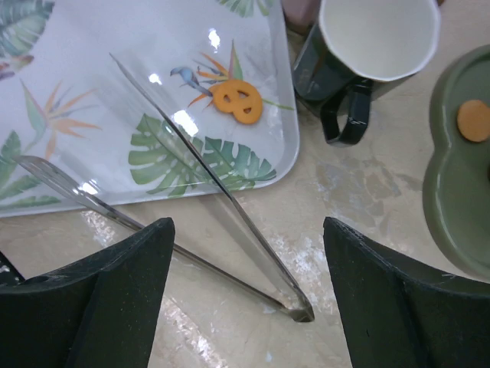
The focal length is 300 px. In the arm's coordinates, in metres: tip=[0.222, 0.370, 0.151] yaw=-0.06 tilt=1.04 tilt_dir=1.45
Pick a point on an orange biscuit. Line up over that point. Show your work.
Orange biscuit: pixel (473, 114)
Spot straight below the gripper: (234, 231)
Gap right in the picture ~ 0.246 m
Gap up in the picture ~ 0.119 m
Picture right, in the arm's axes = (cos(yaw), sin(yaw)) = (cos(-0.06), sin(-0.06)) = (0.998, -0.060)
Picture up, in the arm's axes = (-sin(yaw), cos(yaw)) = (0.060, 0.998)
Move = gap right * picture right + gap up * picture up = 0.246 * (0.998, -0.060) + 0.119 * (0.060, 0.998) = (0.253, 0.104) m
Goal = tip + move = (0.222, 0.370) + (0.253, 0.104) = (0.475, 0.474) m
Distance to move = sqrt(0.253**2 + 0.104**2) = 0.274 m
Lined up already (within 0.02 m)? 0.274 >= 0.02, so no
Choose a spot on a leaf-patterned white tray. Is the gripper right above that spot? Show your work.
Leaf-patterned white tray: pixel (72, 113)
Spot straight below the gripper: (234, 231)
Gap right in the picture ~ -0.150 m
Gap up in the picture ~ 0.105 m
Picture right, in the arm's axes = (cos(yaw), sin(yaw)) = (cos(-0.06), sin(-0.06)) = (0.998, -0.060)
Picture up, in the arm's axes = (-sin(yaw), cos(yaw)) = (0.060, 0.998)
Move = gap right * picture right + gap up * picture up = -0.150 * (0.998, -0.060) + 0.105 * (0.060, 0.998) = (-0.143, 0.114) m
Goal = tip + move = (0.222, 0.370) + (-0.143, 0.114) = (0.079, 0.484) m
Distance to move = sqrt((-0.143)**2 + 0.114**2) = 0.183 m
Lined up (within 0.02 m)? 0.183 >= 0.02, so no
